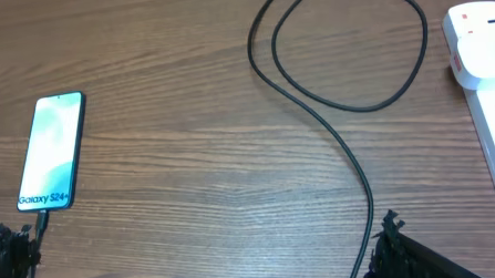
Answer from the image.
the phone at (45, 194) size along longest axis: 155 mm.
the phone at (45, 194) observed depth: 438 mm.
